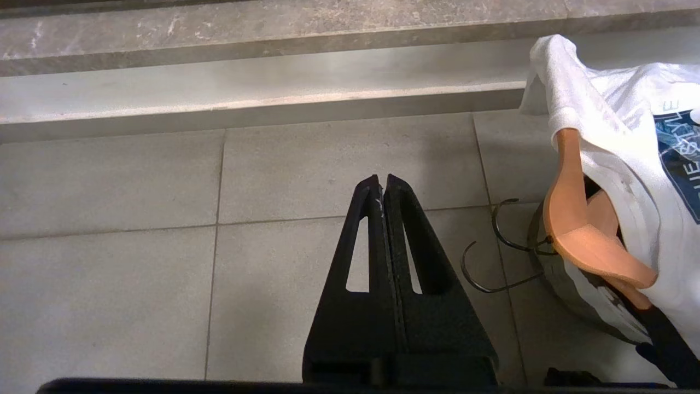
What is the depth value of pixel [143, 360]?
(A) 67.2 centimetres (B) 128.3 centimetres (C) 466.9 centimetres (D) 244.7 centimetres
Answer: (A)
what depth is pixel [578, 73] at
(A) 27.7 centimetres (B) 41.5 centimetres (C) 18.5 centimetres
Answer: (B)
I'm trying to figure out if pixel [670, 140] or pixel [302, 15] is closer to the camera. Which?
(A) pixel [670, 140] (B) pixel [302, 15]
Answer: (A)
